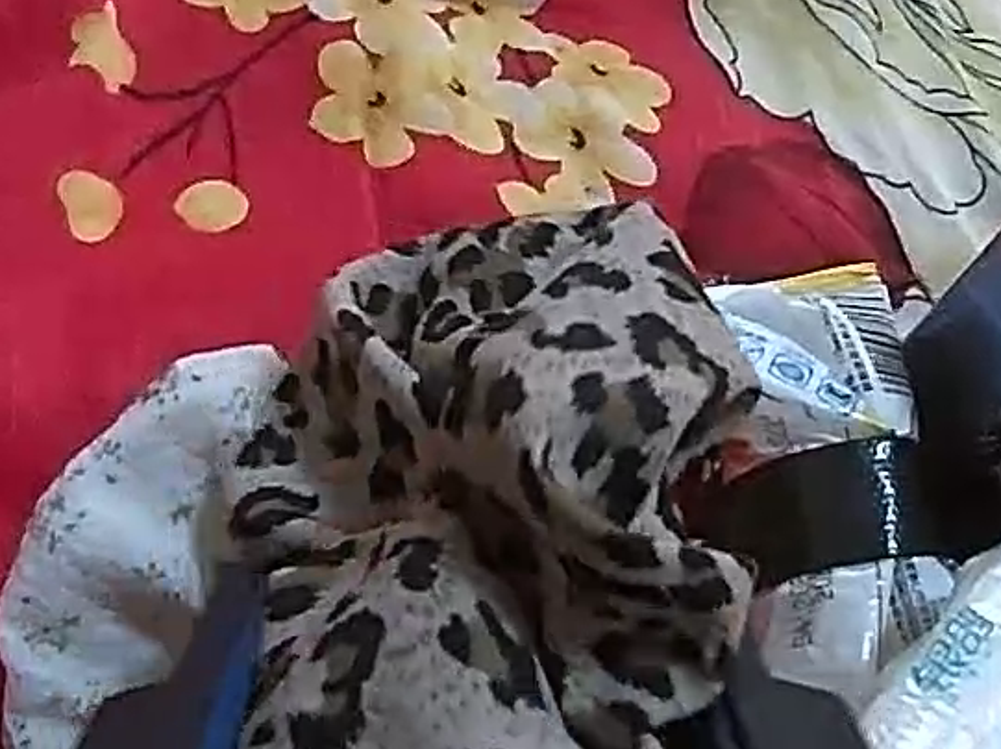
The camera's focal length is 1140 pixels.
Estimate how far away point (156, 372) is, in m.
0.167
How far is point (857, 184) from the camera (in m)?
0.225
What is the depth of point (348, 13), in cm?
21.2
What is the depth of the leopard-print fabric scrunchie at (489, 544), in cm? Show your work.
Real span ≈ 4.2 cm
Edges: (255, 693), (723, 676)
Apparent span = sqrt((723 - 255)^2 + (693 - 676)^2) = 468 px
Distance from the camera = focal length * real span / apparent span = 1140 * 4.2 / 468 = 10.2 cm
